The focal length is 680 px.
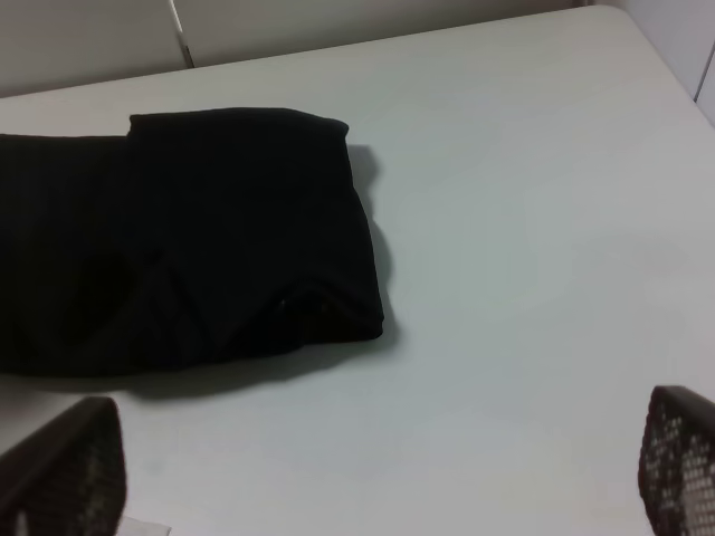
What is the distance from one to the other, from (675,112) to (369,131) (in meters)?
0.26

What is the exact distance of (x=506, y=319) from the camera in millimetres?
452

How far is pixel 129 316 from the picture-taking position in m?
0.42

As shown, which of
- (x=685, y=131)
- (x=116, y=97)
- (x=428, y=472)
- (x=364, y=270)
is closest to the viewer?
(x=428, y=472)

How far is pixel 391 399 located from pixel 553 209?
200mm

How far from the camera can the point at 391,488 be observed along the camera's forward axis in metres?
0.39

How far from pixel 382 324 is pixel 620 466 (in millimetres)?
167

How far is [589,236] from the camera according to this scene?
492 mm

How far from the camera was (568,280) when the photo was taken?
1.535 ft

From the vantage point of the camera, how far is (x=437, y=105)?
60.9 centimetres

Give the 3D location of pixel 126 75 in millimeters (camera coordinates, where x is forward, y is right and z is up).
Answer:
(695, -236, 196)

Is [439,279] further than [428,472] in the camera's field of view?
Yes

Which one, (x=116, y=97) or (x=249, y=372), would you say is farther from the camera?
(x=116, y=97)

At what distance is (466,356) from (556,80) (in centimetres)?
30.8

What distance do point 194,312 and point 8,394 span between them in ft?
0.47

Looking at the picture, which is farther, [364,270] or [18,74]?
[18,74]

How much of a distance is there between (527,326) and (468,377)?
0.183 feet

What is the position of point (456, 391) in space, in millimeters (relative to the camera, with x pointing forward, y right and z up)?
(421, 60, -76)

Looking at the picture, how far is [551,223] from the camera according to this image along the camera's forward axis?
0.50 m

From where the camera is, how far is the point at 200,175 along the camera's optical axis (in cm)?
47.4

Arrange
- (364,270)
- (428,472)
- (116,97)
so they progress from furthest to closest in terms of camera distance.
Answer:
(116,97) > (364,270) > (428,472)

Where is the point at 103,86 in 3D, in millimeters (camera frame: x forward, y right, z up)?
(678, -253, 180)

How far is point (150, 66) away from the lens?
2.266 feet
